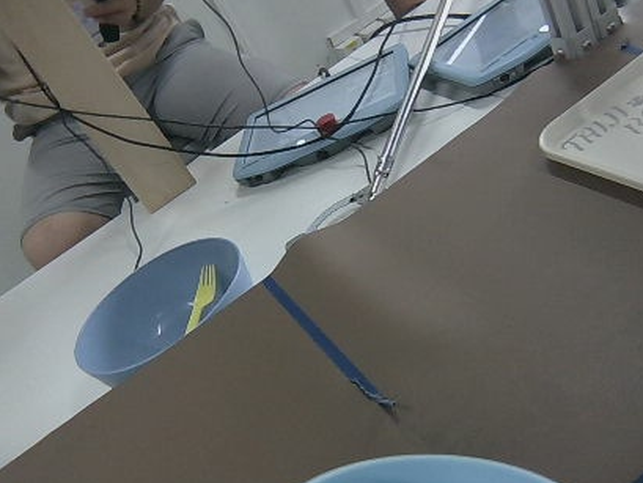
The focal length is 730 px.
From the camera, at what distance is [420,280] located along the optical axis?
560 mm

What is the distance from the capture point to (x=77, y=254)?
1250 millimetres

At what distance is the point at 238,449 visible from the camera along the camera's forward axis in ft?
1.672

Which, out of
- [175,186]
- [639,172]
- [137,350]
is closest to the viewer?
[639,172]

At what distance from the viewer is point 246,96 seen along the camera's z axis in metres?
1.442

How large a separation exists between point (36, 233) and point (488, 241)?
98.6 cm

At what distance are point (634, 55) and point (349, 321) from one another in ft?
1.197

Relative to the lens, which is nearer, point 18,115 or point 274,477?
point 274,477

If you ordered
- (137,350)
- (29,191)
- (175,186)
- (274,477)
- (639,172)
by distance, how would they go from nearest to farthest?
(274,477) < (639,172) < (137,350) < (175,186) < (29,191)

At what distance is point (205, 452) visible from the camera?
0.526 m

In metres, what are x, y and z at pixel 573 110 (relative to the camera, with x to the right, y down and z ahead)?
(0.215, -0.112, 0.619)

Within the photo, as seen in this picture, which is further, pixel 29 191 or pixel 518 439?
pixel 29 191

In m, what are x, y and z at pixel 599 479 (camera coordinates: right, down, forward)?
(0.142, 0.121, 0.356)

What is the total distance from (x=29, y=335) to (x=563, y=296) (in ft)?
2.804

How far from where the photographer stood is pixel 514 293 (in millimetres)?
497

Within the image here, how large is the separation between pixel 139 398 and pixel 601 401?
1.267 feet

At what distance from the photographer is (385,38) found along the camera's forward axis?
49.54 inches

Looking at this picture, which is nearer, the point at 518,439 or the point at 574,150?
the point at 518,439

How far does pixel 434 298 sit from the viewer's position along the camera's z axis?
0.534m

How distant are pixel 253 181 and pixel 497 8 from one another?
460mm

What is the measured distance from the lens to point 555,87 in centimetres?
68.7

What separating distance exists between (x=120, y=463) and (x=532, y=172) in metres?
0.402

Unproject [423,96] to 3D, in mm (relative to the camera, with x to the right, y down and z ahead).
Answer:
(148, -208, 1063)
